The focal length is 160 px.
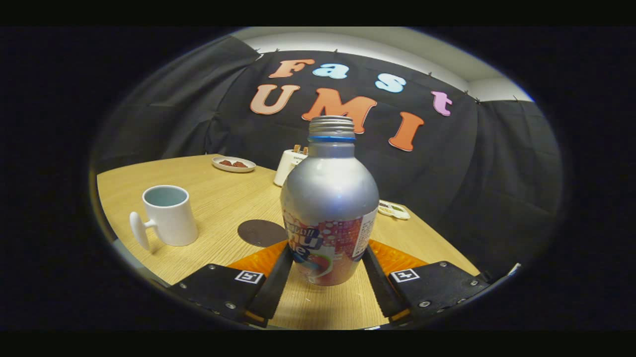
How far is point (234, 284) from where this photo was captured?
0.058m

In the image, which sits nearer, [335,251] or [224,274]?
[224,274]

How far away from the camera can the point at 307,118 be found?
2.814 feet

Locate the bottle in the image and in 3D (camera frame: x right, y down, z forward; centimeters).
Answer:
(328,208), at (0.3, 1.7, 8.7)

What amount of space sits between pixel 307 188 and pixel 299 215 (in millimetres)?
19

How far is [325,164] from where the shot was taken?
3.73 inches

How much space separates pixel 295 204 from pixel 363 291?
221 millimetres

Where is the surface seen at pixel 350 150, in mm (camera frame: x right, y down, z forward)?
(17, -22, 99)

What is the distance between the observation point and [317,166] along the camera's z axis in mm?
95

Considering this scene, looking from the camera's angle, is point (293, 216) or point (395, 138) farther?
point (395, 138)

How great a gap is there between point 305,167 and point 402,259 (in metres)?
0.105

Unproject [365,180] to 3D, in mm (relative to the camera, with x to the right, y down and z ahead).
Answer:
(27, -1, 98)

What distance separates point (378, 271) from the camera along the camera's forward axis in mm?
85

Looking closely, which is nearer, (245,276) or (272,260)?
(245,276)

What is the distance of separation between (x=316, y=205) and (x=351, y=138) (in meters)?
0.052

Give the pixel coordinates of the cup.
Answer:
(168, 216)

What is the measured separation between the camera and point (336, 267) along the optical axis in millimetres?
107

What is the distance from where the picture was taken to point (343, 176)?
92 mm

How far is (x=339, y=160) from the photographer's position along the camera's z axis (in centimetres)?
9.6
